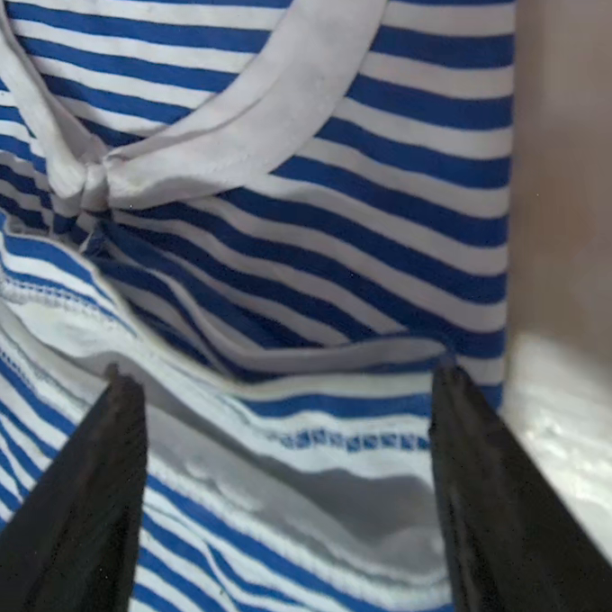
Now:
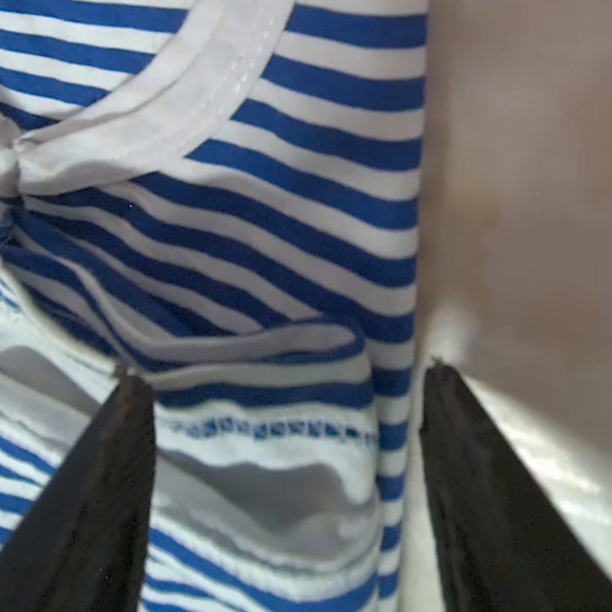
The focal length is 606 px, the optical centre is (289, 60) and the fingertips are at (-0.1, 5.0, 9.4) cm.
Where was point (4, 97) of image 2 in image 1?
[92, 115]
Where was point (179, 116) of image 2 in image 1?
[263, 134]
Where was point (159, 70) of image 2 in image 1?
[242, 89]
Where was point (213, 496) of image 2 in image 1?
[305, 503]
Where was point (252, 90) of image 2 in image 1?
[336, 108]
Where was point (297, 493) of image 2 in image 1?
[390, 504]
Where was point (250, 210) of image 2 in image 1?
[336, 225]
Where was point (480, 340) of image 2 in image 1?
[576, 357]
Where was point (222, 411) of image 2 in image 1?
[315, 422]
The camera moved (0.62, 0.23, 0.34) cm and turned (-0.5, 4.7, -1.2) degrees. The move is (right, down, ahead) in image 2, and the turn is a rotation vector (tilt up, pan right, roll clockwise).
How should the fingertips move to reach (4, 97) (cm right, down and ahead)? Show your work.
Match in image 1: (92, 115)
Lens distortion: small
With the camera's turn undone = (92, 115) rotated by (0.5, -4.7, 1.2) degrees = (34, 106)
Disparity in x = 34 - 4 = 30 px
Pixels from centre = 34 - 289 = -255 px
Depth = (focal length * move right - pixels from centre * move ahead) / disparity = (606 * 0.62 - (-255) * 0.34) / 30 = (375.72 - (-86.7)) / 30 = 462.42 / 30 = 15.4 cm
Right of the camera = (x - centre x) * depth / focal length = (4 - 289) * 15.4 / 606 = -7.2 cm
Down from the camera = (y - centre y) * depth / focal length = (97 - 60) * 15.4 / 606 = 0.9 cm
From the fingertips = (right, down, depth) - fingertips = (-7.2, 0.9, 15.4) - (-0.1, 5.0, 9.4) = (-7.1, -4.1, 6.0) cm
Would the fingertips close on that exact spot? no
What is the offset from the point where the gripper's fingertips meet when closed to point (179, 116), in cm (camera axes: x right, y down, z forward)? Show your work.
Match in image 1: (263, 134)
Lens distortion: small
With the camera's turn undone = (263, 134) rotated by (0.5, -4.7, 1.2) degrees = (211, 128)
Disparity in x = 211 - 179 = 32 px
Pixels from centre = 211 - 289 = -78 px
Depth = (focal length * move right - pixels from centre * move ahead) / disparity = (606 * 0.62 - (-78) * 0.34) / 32 = (375.72 - (-26.52)) / 32 = 402.24 / 32 = 12.6 cm
Right of the camera = (x - centre x) * depth / focal length = (179 - 289) * 12.6 / 606 = -2.3 cm
Down from the camera = (y - centre y) * depth / focal length = (116 - 60) * 12.6 / 606 = 1.2 cm
From the fingertips = (right, down, depth) - fingertips = (-2.3, 1.2, 12.6) - (-0.1, 5.0, 9.4) = (-2.2, -3.8, 3.2) cm
Would the fingertips close on that exact spot? no
